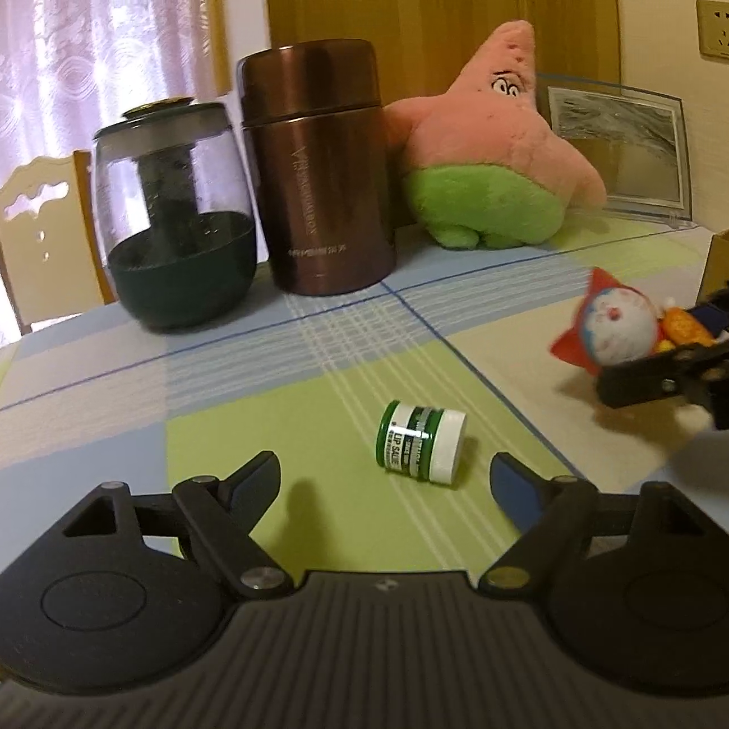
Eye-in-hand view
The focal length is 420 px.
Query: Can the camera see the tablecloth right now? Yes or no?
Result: Yes.
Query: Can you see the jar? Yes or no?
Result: Yes.
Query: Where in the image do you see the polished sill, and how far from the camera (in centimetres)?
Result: Not in view.
